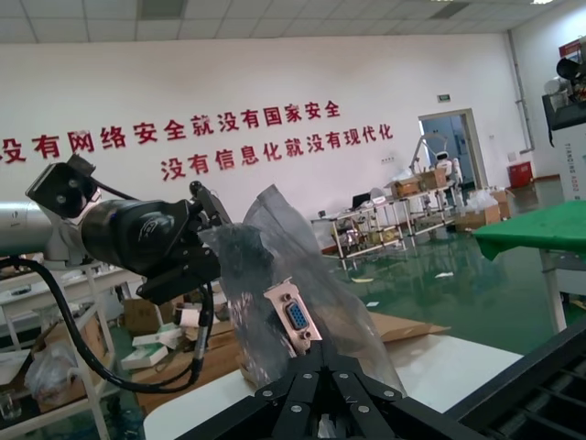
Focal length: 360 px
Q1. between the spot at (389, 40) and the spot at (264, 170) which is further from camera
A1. My answer is the spot at (389, 40).

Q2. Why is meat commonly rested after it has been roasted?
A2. Resting allows the juices to settle, so that less liquid is lost when the meat is carved.

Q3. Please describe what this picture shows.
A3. A robotic gripper is positioned near a metal bracket with a blue connector and a clear plastic bag, in a workshop with a green floor and red Chinese characters on a white wall.

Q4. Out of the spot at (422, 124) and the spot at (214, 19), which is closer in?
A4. The spot at (214, 19) sits closer.

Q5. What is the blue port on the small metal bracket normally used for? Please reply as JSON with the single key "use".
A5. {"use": "connecting a video cable to a display"}

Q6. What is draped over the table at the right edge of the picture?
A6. A green cloth

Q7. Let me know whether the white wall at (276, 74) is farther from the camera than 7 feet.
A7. Yep.

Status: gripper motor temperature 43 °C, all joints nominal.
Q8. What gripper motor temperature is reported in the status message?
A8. The reported gripper motor temperature is 43 °C.

